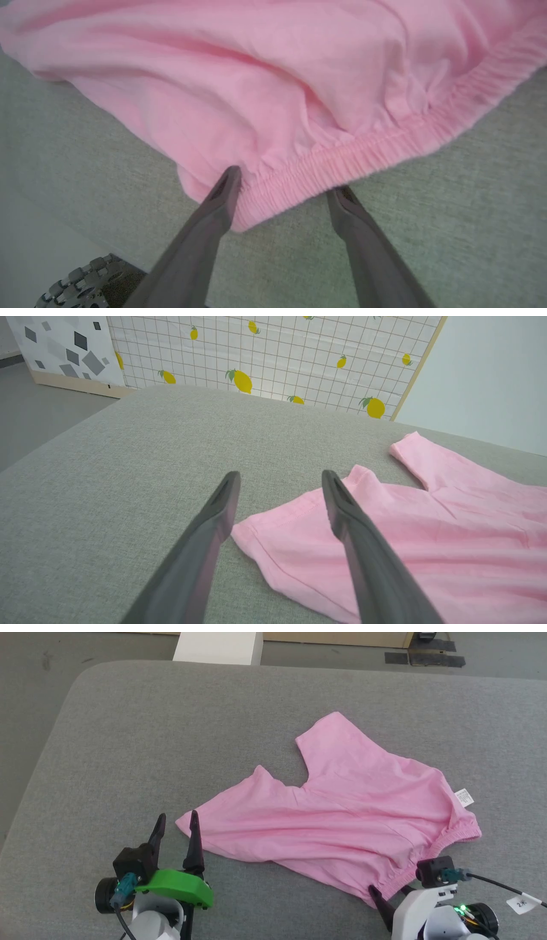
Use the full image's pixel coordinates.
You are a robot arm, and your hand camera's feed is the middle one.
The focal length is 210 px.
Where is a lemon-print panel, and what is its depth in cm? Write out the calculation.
Position in the image: (278, 354)
Endpoints: (123, 368), (420, 368)
Apparent span = 420 - 123 = 297 px
Physical span ≈ 124.8 cm
Depth = focal length × physical span / apparent span = 210 × 124.8 / 297 = 88.2 cm
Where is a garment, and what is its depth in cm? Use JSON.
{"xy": [406, 538], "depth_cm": 18.9}
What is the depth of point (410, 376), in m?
0.798
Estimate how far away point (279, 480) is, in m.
0.234
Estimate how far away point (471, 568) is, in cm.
17.3
